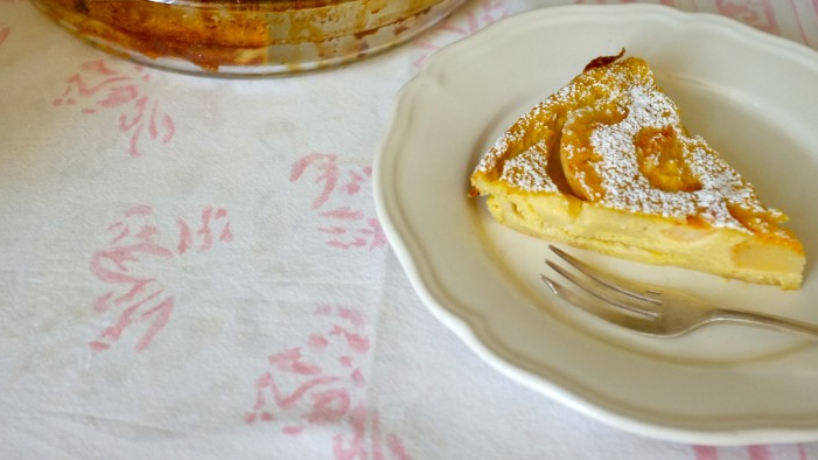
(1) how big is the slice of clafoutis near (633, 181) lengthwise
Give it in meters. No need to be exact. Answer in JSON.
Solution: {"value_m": 0.12}
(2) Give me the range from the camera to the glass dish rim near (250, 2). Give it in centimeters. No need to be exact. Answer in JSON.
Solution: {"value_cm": 54}
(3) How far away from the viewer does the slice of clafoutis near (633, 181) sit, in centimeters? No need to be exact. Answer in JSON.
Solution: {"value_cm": 51}
